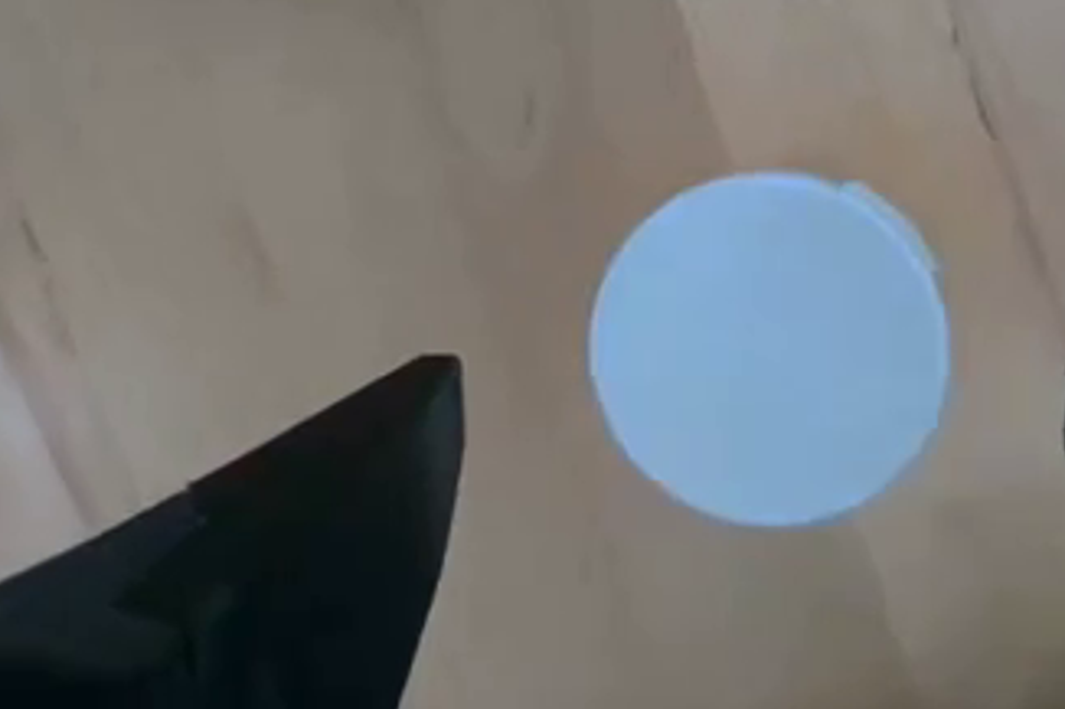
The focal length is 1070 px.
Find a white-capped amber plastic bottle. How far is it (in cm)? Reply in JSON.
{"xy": [772, 351], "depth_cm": 13.5}
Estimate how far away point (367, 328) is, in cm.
21.4
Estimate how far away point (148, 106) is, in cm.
21.4
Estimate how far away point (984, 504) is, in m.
0.202
